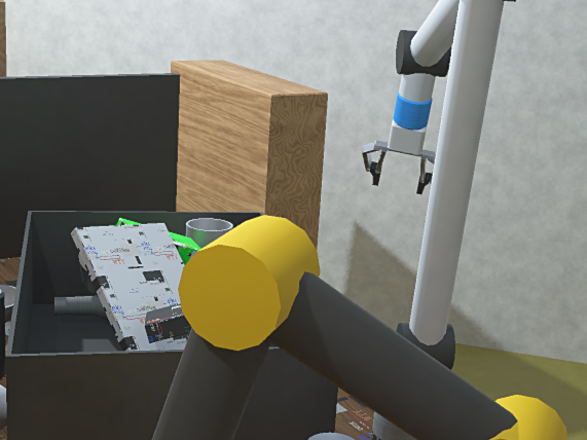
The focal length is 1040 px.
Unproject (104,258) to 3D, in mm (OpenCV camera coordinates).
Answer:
(-266, 54, 1480)

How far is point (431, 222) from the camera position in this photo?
135.0cm

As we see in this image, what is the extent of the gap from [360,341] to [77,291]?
3.329ft

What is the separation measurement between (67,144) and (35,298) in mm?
367

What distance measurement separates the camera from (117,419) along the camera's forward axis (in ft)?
4.153

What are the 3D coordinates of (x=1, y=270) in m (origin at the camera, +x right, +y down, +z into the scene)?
(-0.548, 0.096, 1.982)

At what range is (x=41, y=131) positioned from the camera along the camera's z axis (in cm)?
201.8

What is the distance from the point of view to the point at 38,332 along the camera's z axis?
67.13 inches

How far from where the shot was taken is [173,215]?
1.823 meters

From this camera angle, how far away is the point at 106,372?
1.245 m

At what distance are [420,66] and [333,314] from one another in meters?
0.743

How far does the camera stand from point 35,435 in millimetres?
1251

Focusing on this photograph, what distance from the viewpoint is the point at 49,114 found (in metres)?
2.018

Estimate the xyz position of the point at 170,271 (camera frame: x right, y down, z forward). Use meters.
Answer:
(-0.182, 0.077, 1.544)

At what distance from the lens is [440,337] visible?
143.2 centimetres
